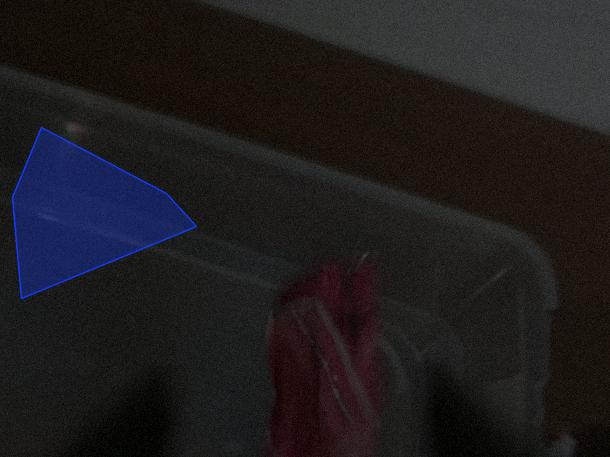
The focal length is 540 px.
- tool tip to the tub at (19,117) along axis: 16.4 cm
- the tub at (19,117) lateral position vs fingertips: left 12.9 cm
